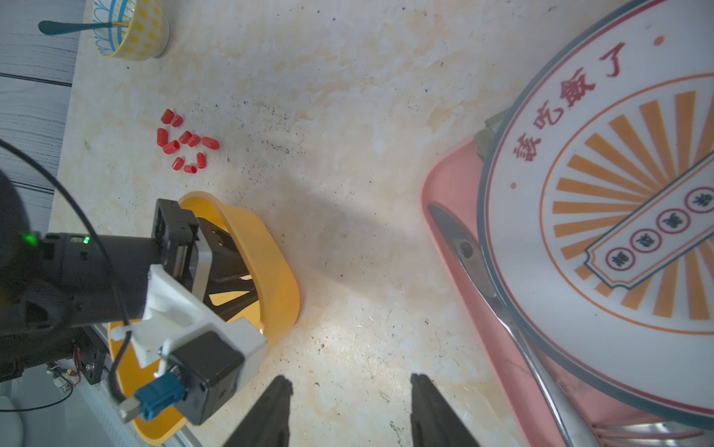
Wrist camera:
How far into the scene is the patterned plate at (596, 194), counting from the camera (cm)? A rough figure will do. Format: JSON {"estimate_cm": 15}
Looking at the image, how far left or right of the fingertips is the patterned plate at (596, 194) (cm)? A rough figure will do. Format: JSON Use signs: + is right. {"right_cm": 14}
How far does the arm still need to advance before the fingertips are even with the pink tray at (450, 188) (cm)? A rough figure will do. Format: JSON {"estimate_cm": 13}
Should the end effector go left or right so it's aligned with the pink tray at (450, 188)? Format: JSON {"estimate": "right"}
